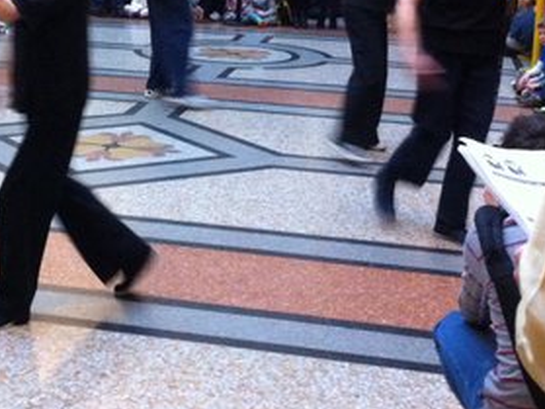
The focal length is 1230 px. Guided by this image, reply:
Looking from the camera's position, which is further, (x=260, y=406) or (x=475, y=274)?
(x=260, y=406)

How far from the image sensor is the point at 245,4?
1303 cm

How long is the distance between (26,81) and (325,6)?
9494 millimetres

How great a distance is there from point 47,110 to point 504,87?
20.7 ft

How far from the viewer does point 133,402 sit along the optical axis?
130 inches

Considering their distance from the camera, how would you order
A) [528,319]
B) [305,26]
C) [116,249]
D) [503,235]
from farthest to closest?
[305,26] → [116,249] → [503,235] → [528,319]

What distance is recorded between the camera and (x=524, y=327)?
1216 millimetres

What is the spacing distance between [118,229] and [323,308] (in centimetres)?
74

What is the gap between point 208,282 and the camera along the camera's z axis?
4341mm

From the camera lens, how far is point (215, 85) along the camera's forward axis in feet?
28.7

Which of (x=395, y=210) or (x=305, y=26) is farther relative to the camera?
(x=305, y=26)

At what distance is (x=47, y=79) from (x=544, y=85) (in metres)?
5.63

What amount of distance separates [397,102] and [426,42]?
11.2ft

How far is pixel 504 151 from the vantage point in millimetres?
2812

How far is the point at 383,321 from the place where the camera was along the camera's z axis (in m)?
4.07

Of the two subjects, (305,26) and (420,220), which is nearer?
(420,220)

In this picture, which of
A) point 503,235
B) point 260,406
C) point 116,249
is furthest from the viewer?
point 116,249

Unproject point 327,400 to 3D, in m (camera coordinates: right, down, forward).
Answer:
(0.15, 0.53, 3.40)

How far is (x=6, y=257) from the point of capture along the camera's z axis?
3.71 m

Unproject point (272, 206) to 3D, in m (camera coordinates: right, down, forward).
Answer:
(0.00, 0.01, 5.45)

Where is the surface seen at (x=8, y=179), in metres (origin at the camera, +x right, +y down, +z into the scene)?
(-0.80, -0.08, 3.66)

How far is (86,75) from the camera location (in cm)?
368

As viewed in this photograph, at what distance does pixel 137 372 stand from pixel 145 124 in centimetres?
382
